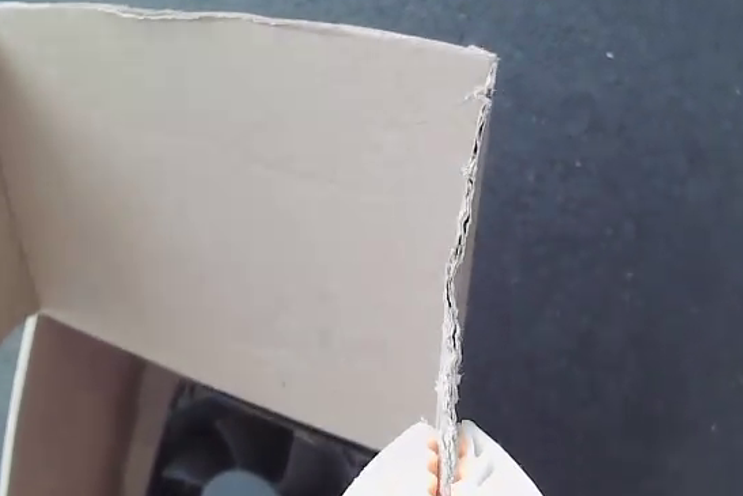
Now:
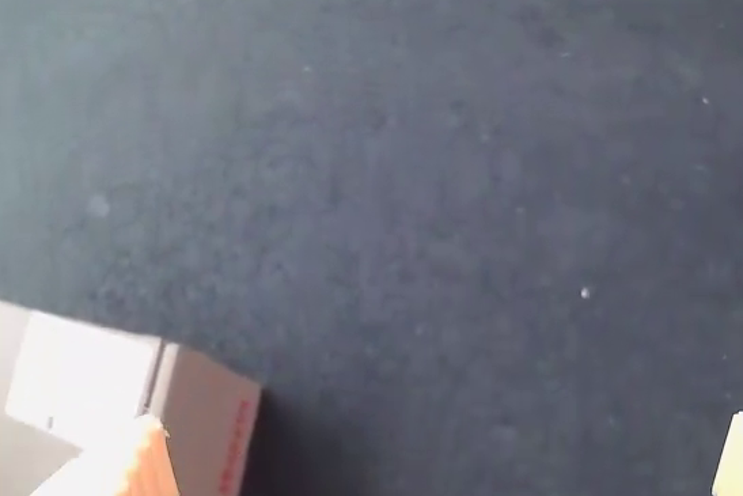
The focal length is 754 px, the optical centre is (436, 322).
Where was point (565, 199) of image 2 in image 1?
out of view
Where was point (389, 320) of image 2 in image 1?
[681, 411]
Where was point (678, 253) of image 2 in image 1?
out of view
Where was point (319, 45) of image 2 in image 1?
[624, 30]
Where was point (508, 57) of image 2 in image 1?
out of view
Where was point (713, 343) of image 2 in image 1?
out of view
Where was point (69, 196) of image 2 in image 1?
hidden
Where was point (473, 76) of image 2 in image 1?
out of view
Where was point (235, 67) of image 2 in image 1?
[512, 26]
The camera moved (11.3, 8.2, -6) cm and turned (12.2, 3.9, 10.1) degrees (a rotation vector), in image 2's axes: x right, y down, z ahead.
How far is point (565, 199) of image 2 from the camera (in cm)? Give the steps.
Same point in image 1: out of view, so can't triangulate
Estimated depth ≈ 34.9 cm
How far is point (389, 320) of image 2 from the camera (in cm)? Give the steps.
Same point in image 1: (681, 411)
Lens distortion: too large to triangulate
Estimated depth ≈ 34.4 cm
